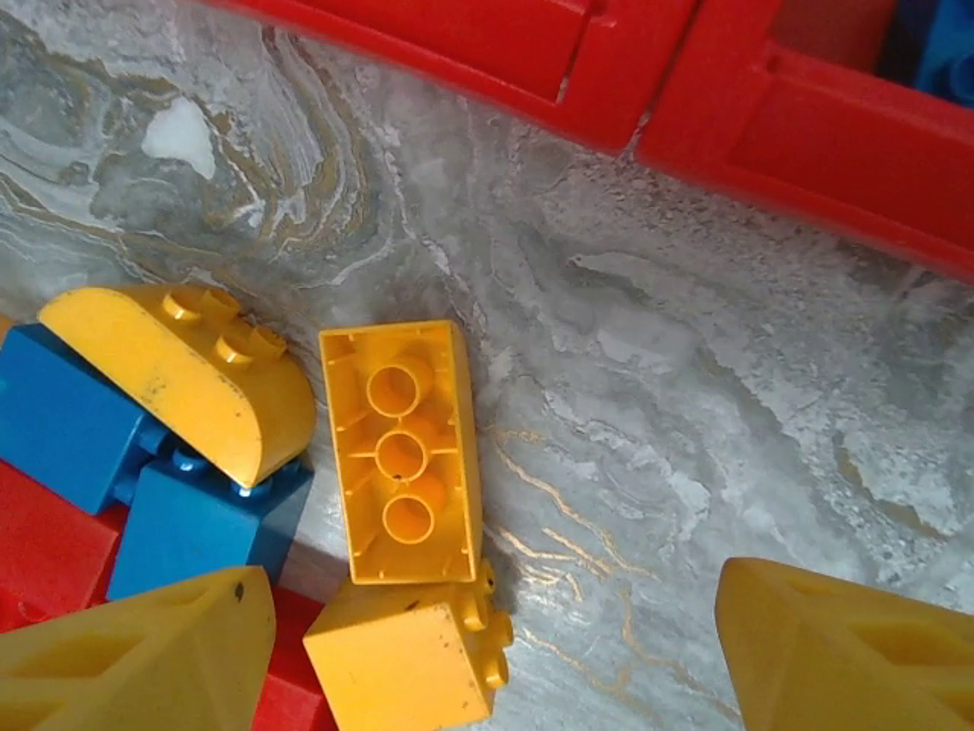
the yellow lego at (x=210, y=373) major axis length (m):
0.06
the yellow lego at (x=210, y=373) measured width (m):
0.03
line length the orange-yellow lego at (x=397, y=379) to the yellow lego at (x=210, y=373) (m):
0.04
